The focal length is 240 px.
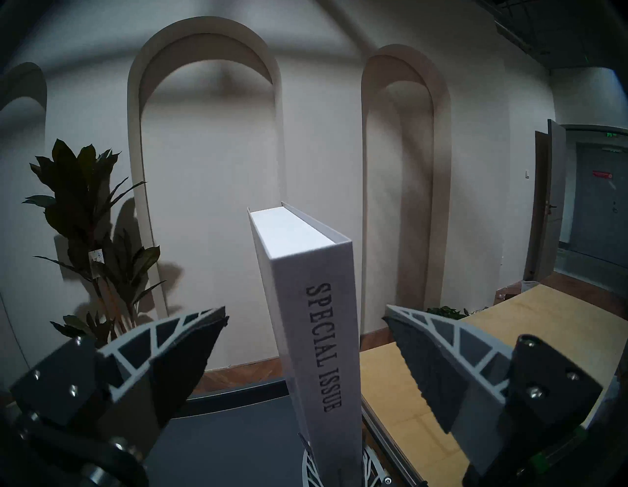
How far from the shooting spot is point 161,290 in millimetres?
1400

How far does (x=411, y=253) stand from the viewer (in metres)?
2.004

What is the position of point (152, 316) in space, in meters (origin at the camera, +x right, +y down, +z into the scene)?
(-0.894, 0.419, 1.254)

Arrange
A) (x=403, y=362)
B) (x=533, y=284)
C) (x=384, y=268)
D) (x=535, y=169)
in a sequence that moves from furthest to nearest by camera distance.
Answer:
(x=535, y=169) > (x=533, y=284) > (x=384, y=268) > (x=403, y=362)

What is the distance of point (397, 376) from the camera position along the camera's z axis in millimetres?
615

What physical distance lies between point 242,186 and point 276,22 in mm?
959

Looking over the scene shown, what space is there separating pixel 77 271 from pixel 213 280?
0.751 m

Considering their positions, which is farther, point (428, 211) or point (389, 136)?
point (428, 211)

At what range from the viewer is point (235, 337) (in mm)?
1649

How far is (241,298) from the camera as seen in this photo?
1605 mm

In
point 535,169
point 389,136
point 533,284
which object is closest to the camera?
point 389,136

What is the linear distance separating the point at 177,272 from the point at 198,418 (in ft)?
3.897

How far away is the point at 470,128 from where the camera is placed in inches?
67.91

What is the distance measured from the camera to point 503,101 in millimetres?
1812

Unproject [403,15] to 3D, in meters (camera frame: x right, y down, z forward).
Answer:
(0.657, -1.592, 1.360)

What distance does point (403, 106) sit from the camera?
171.1 cm

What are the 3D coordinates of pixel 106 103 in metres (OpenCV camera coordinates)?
(-1.008, -0.686, 0.956)

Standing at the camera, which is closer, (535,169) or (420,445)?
(420,445)

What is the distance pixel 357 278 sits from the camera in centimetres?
164.1

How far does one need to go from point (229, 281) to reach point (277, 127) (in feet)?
3.365

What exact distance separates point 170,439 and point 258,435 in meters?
0.171

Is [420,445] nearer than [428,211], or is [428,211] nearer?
[420,445]

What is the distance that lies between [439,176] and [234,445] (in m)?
2.080
